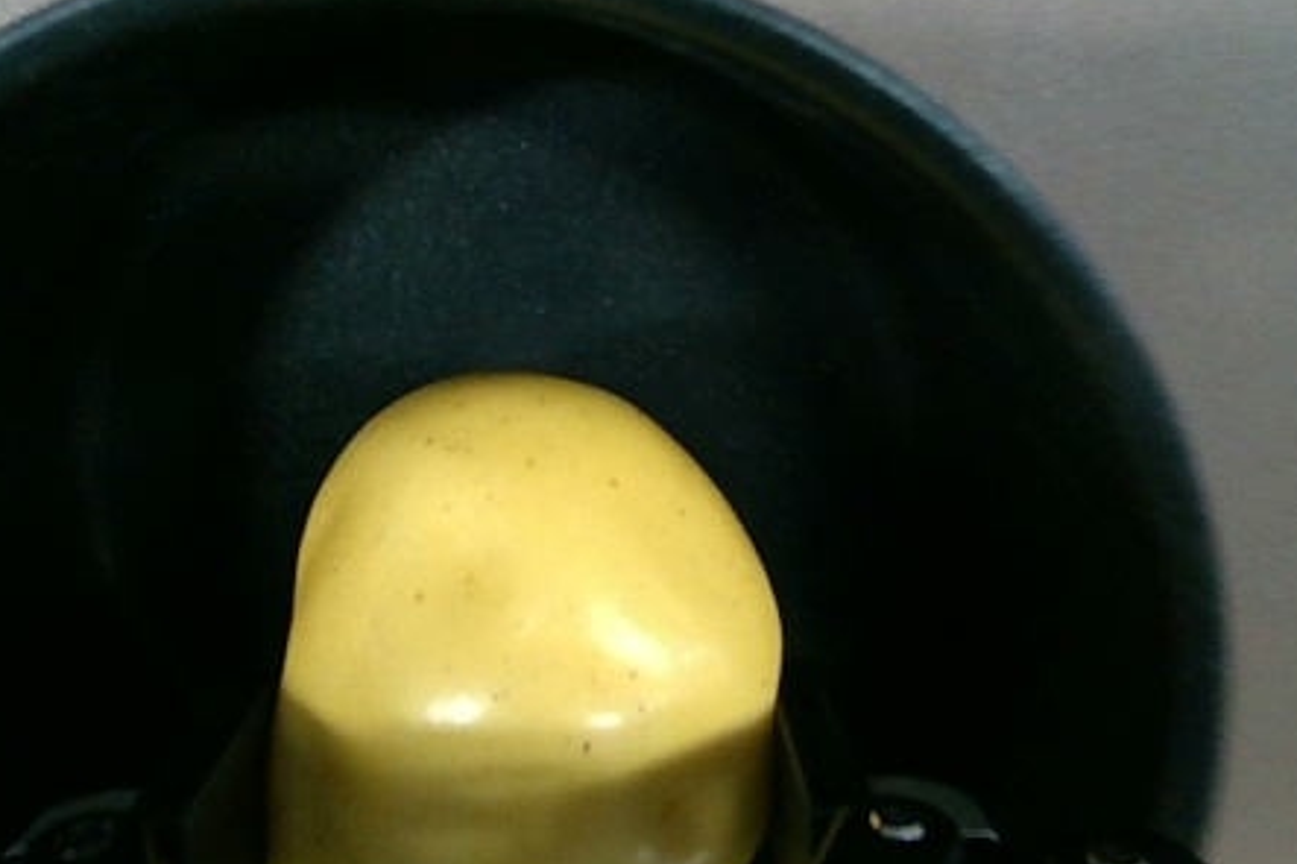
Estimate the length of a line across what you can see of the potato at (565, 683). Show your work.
Real span ≈ 6.0 cm
Edges: (282, 683), (780, 683)
Apparent span = 780 − 282 = 498 px
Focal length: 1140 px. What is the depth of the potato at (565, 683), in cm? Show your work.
Distance = focal length × real span ÷ apparent span = 1140 × 6.0 ÷ 498 = 13.7 cm
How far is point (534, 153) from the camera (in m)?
0.18
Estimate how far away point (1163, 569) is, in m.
0.14
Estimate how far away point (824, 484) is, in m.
0.20
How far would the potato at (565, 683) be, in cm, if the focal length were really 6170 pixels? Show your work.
Distance = focal length × real span ÷ apparent span = 6170 × 6.0 ÷ 498 = 74.3 cm
